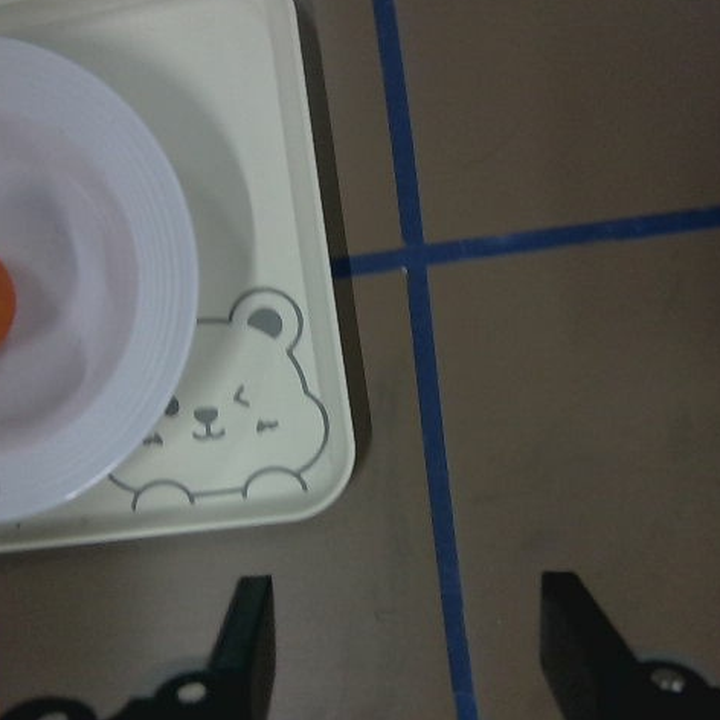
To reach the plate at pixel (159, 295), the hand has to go left.
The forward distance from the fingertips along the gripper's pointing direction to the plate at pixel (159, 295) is 0.186 m.
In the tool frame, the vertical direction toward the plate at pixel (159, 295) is up.
